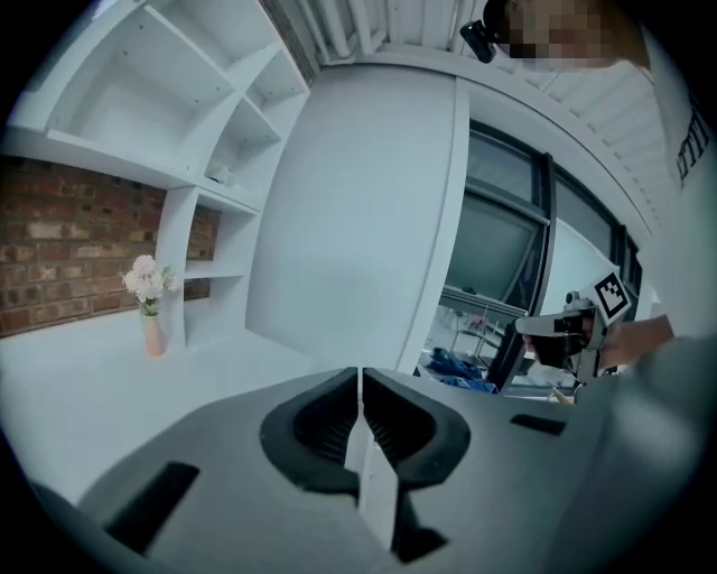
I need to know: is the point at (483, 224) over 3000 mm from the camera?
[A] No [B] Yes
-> A
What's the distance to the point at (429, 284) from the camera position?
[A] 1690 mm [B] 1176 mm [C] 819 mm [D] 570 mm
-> C
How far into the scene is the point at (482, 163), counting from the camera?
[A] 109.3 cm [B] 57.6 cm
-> A
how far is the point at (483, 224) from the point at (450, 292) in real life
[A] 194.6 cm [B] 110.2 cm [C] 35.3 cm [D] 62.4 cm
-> D
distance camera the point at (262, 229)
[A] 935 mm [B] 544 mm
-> A
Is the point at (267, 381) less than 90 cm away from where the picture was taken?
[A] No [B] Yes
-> B
